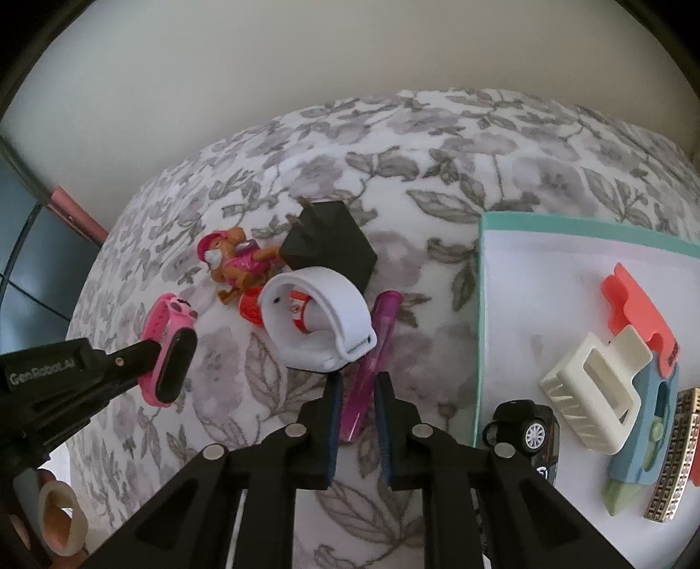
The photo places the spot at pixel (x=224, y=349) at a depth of 7.1 in.
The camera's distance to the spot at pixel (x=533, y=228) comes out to 4.8 in.
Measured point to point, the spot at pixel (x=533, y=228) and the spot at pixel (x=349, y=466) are 6.4 in apart.
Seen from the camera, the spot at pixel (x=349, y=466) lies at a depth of 4.9 in.
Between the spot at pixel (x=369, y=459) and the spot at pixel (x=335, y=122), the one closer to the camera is the spot at pixel (x=369, y=459).
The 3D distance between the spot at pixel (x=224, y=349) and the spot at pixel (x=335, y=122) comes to 11.2 in.
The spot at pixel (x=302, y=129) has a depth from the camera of 11.5 in.
